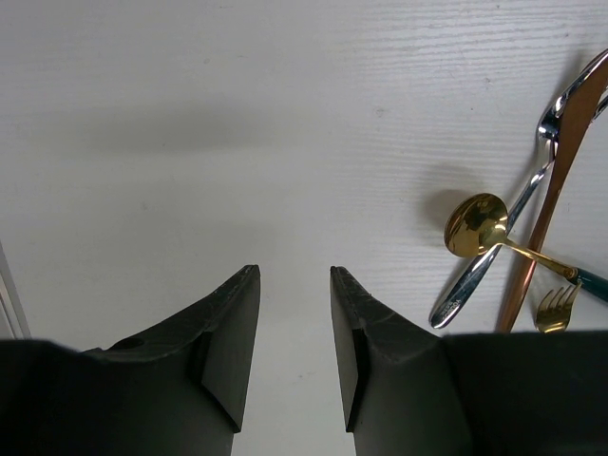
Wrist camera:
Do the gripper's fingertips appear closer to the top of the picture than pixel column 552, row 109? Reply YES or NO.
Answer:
NO
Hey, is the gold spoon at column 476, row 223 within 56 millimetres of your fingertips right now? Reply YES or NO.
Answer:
NO
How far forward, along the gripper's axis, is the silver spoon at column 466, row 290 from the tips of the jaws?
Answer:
44 millimetres
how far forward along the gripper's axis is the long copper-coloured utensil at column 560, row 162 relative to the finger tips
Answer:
84 millimetres
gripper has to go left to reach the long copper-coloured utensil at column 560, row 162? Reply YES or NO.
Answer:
NO
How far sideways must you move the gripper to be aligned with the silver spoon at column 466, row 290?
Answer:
right by 112 millimetres
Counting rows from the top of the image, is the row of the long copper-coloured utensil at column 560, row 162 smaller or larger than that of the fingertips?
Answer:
smaller
